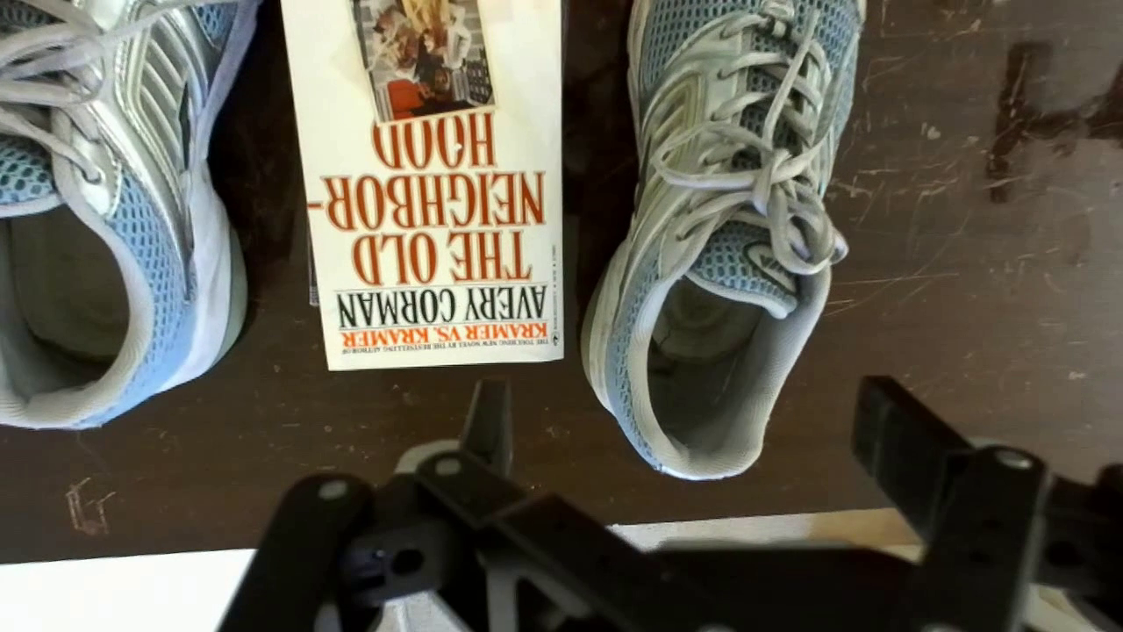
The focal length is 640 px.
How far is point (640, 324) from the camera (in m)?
0.25
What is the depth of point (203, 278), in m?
0.28
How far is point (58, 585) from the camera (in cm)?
36.7
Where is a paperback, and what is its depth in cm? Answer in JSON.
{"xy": [430, 219], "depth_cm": 27.0}
